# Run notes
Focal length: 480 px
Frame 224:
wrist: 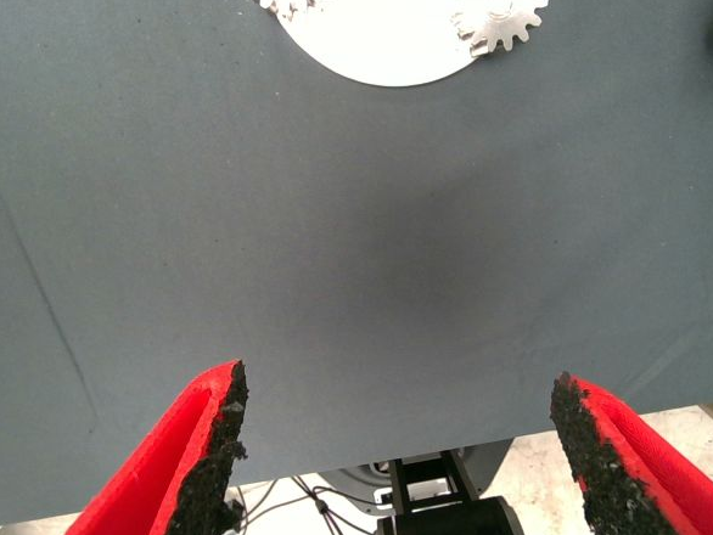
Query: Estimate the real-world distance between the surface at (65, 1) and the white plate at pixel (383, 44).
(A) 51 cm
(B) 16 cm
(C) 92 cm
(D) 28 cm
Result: B
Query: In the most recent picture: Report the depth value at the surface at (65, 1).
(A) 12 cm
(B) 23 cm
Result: B
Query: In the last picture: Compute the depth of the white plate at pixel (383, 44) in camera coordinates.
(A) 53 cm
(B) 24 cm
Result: B
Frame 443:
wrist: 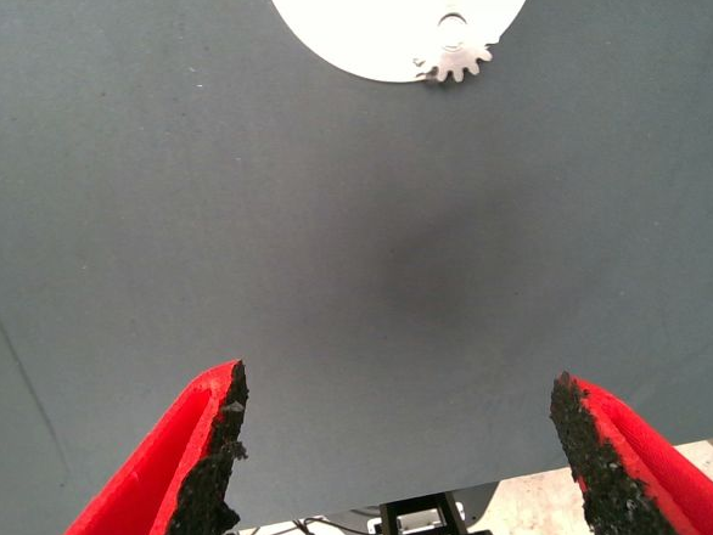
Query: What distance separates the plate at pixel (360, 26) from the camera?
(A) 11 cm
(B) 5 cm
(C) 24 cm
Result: C
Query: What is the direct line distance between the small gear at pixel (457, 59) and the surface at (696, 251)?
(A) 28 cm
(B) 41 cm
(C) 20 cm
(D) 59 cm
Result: C
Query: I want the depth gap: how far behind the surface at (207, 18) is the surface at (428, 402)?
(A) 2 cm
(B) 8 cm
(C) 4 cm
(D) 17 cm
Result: B
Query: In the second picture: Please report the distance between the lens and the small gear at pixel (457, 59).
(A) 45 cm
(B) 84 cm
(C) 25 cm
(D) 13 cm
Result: C
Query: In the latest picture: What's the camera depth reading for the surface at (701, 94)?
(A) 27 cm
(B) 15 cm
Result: A
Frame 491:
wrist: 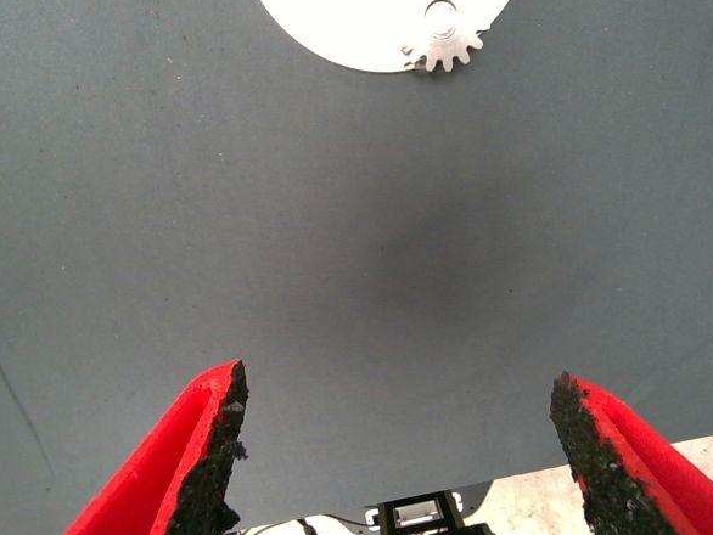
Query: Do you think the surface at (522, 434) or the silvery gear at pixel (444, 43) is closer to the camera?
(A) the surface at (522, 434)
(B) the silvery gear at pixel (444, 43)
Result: B
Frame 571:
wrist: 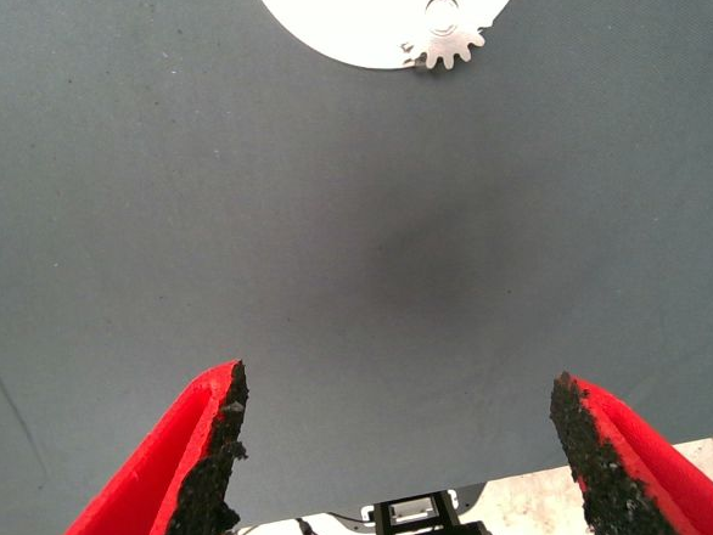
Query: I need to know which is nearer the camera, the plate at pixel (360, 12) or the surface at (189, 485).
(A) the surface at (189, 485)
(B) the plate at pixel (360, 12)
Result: A
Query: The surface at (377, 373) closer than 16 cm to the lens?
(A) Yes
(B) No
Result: B
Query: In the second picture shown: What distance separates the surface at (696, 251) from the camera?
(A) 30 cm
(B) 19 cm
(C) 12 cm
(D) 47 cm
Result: A
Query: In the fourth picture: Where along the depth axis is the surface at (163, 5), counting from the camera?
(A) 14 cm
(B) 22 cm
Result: B
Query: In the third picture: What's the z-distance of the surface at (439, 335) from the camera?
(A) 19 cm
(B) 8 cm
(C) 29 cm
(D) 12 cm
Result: C
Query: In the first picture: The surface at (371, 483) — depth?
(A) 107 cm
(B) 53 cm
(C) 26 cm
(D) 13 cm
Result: A
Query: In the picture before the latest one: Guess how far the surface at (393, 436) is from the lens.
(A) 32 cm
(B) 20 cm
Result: A
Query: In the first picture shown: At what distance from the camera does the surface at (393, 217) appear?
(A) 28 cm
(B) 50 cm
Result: A
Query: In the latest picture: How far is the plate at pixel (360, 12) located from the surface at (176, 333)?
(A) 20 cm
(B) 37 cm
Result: A
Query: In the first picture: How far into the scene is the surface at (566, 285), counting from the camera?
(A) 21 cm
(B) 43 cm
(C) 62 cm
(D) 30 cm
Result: D
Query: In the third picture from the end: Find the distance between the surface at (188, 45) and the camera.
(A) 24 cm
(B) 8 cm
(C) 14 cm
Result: A
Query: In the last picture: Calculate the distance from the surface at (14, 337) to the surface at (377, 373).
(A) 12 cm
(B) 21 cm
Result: B
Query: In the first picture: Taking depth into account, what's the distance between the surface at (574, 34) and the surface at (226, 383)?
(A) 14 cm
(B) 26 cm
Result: B
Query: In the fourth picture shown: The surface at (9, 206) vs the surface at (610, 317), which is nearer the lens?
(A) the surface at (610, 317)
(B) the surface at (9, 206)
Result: B
